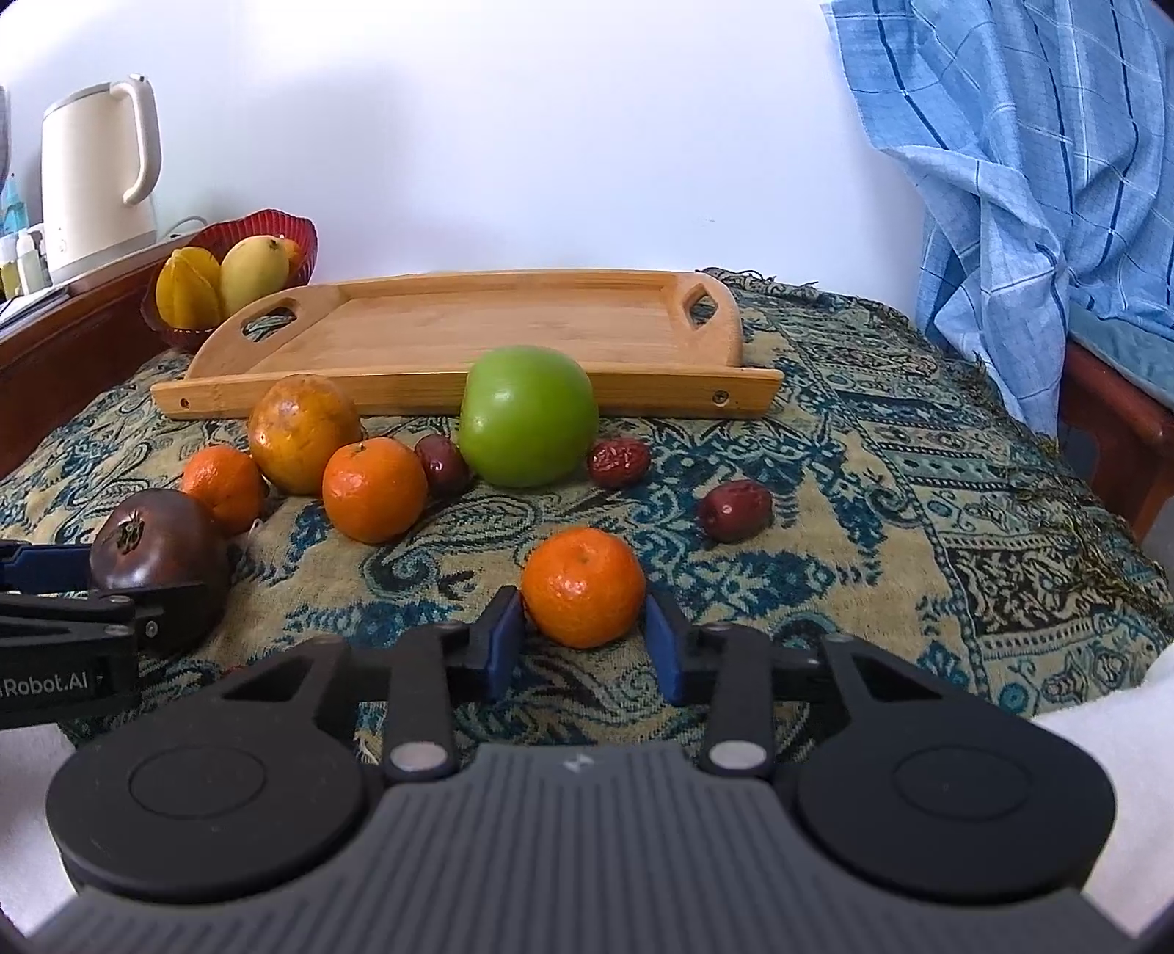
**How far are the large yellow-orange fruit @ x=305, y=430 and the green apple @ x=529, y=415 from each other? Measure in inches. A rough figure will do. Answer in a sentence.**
The straight-line distance between the large yellow-orange fruit @ x=305, y=430 and the green apple @ x=529, y=415 is 4 inches.

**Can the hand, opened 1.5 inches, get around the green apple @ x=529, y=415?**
No

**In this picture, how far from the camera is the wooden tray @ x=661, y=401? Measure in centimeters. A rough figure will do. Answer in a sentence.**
In this image, the depth of the wooden tray @ x=661, y=401 is roughly 27 centimeters.

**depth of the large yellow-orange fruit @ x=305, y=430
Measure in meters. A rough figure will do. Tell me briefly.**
The large yellow-orange fruit @ x=305, y=430 sits 0.21 meters from the camera.

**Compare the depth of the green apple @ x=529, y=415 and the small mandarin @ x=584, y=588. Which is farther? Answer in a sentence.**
From the camera's viewpoint, the farther of the green apple @ x=529, y=415 and the small mandarin @ x=584, y=588 is the green apple.

